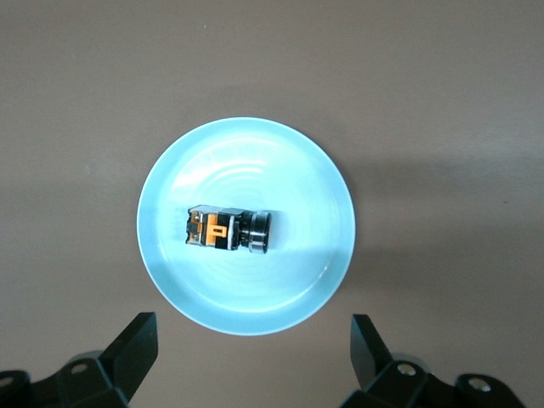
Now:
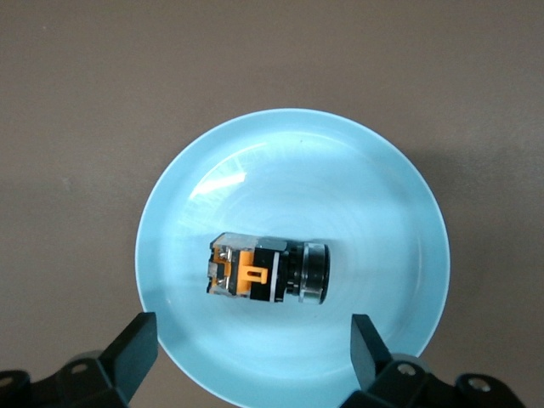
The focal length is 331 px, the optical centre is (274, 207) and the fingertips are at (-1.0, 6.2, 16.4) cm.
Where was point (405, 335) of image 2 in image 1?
[324, 282]
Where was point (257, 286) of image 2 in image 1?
[220, 239]
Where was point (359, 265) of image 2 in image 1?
[296, 230]
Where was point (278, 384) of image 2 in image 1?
[238, 315]
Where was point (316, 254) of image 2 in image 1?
[261, 218]
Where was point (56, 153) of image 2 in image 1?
[81, 146]
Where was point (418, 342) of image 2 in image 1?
[332, 287]
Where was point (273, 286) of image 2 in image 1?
[230, 238]
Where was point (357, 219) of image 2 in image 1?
[296, 197]
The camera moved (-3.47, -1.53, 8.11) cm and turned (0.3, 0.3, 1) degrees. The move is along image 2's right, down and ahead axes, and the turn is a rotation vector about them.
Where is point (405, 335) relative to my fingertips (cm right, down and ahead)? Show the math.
Match in image 1: (324, 282)
Lens distortion: small
Corrected for the turn = (324, 282) rotated by (-0.3, -0.3, -1) degrees = (324, 283)
Shift in x = 324 - 405 = -81 px
Pixels from centre = 324 - 274 = 50 px
Depth = (focal length × move right - pixels from centre × move ahead) / shift = (331 × (-3.47) - 50 × 8.11) / (-81) = (-1148.57 - 405.5) / (-81) = -1554.07 / (-81) = 19.2 cm
Right of the camera = (x - centre x) × depth / focal length = (405 - 274) × 19.2 / 331 = 7.6 cm
Down from the camera = (y - centre y) × depth / focal length = (335 - 207) × 19.2 / 331 = 7.4 cm
Offset = (right, down, depth) - fingertips = (7.6, 7.4, 19.2) - (-1.0, 6.2, 16.4) = (8.6, 1.2, 2.8) cm
Would the fingertips close on that exact spot? no
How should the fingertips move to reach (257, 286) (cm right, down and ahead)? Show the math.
Match in image 1: (220, 239)
Lens distortion: small
Corrected for the turn = (220, 239) rotated by (-0.3, -0.3, -1) degrees = (219, 242)
Shift in y = 242 - 286 = -44 px
Pixels from centre = 242 - 207 = 35 px
Depth = (focal length × move down - pixels from centre × move ahead) / shift = (331 × (-1.53) - 35 × 8.11) / (-44) = (-506.43 - 283.85) / (-44) = -790.28 / (-44) = 18.0 cm
Right of the camera = (x - centre x) × depth / focal length = (257 - 274) × 18.0 / 331 = -0.9 cm
Down from the camera = (y - centre y) × depth / focal length = (286 - 207) × 18.0 / 331 = 4.3 cm
Offset = (right, down, depth) - fingertips = (-0.9, 4.3, 18.0) - (-1.0, 6.2, 16.4) = (0.1, -1.9, 1.6) cm
Would the fingertips close on that exact spot? no
